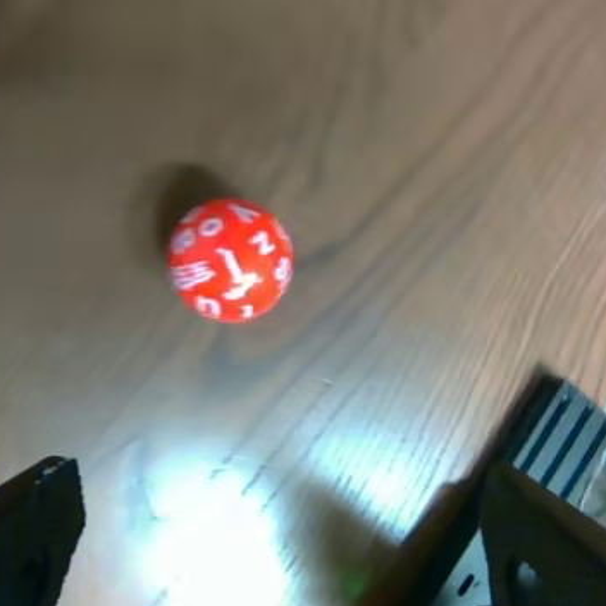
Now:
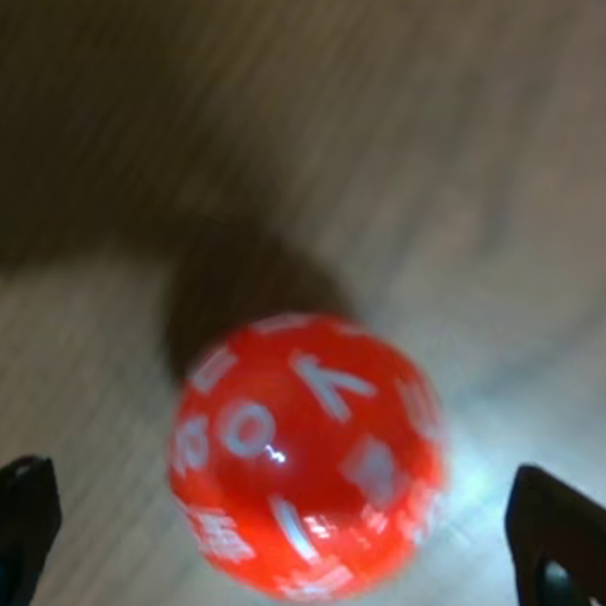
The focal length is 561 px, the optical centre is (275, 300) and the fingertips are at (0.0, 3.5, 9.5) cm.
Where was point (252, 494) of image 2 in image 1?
[213, 250]
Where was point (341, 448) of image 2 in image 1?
[249, 232]
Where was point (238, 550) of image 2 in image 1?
[206, 275]
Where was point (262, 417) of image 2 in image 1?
[217, 222]
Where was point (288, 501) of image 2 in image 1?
[228, 251]
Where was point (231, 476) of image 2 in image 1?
[204, 243]
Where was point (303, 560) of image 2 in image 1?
[234, 276]
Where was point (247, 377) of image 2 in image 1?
[209, 212]
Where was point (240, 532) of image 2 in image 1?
[207, 267]
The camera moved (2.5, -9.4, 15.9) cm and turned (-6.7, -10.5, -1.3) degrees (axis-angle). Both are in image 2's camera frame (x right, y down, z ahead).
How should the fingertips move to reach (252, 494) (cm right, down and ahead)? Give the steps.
In image 1: (213, 250)
Lens distortion: small
Corrected for the turn = (213, 250) rotated by (6.7, 10.5, 1.3) degrees = (318, 183)
Shift in y = 183 - 494 = -311 px
Pixels from centre = 183 - 300 = -117 px
Depth = (focal length · move down - pixels from centre · move ahead) / shift = (561 · (-9.4) - (-117) · 15.9) / (-311) = (-5273.4 - (-1860.3)) / (-311) = -3413.1 / (-311) = 11.0 cm
Right of the camera = (x - centre x) · depth / focal length = (252 - 275) · 11.0 / 561 = -0.5 cm
Down from the camera = (y - centre y) · depth / focal length = (494 - 300) · 11.0 / 561 = 3.8 cm
Offset = (right, down, depth) - fingertips = (-0.5, 3.8, 11.0) - (0.0, 3.5, 9.5) = (-0.5, 0.3, 1.5) cm
Between the fingers? maybe
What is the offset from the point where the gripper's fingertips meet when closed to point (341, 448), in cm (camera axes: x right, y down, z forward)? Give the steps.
In image 1: (249, 232)
Lens distortion: small
Corrected for the turn = (249, 232) rotated by (6.7, 10.5, 1.3) degrees = (355, 164)
Shift in y = 164 - 448 = -284 px
Pixels from centre = 164 - 300 = -136 px
Depth = (focal length · move down - pixels from centre · move ahead) / shift = (561 · (-9.4) - (-136) · 15.9) / (-284) = (-5273.4 - (-2162.4)) / (-284) = -3111 / (-284) = 11.0 cm
Right of the camera = (x - centre x) · depth / focal length = (341 - 275) · 11.0 / 561 = 1.3 cm
Down from the camera = (y - centre y) · depth / focal length = (448 - 300) · 11.0 / 561 = 2.9 cm
Offset = (right, down, depth) - fingertips = (1.3, 2.9, 11.0) - (0.0, 3.5, 9.5) = (1.3, -0.6, 1.5) cm
Between the fingers? no
